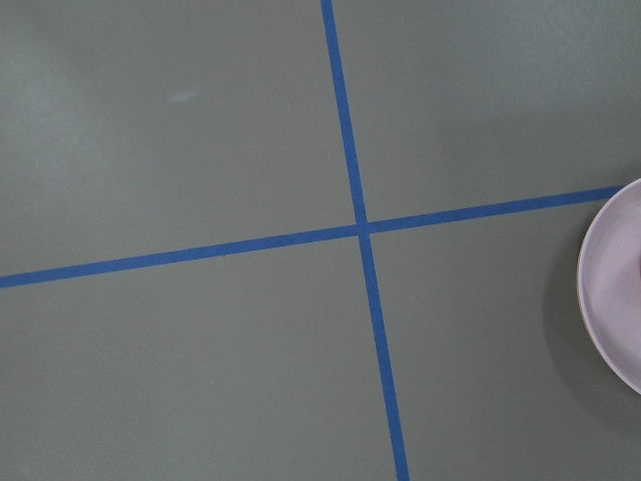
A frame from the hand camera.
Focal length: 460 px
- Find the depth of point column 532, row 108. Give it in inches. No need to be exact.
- 17 inches
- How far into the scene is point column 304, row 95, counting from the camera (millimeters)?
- 423 millimeters
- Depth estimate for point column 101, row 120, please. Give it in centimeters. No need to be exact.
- 42 centimeters
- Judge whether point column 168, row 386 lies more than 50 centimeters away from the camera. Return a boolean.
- false
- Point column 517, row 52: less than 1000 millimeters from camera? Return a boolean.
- true
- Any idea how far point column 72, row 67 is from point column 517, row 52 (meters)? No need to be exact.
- 0.41 meters
